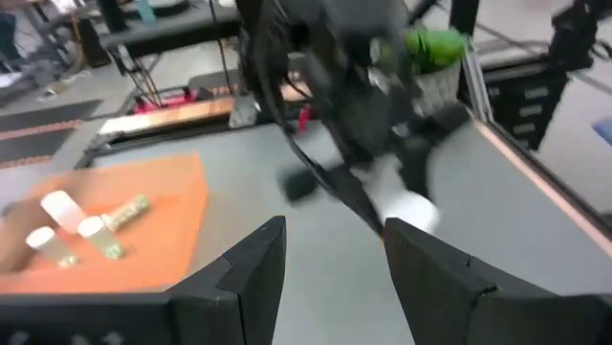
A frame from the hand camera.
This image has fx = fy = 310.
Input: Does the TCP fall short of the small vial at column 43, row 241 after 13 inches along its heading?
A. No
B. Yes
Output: A.
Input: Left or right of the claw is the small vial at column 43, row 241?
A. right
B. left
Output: B.
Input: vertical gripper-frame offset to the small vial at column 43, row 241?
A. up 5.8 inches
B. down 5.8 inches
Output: B.
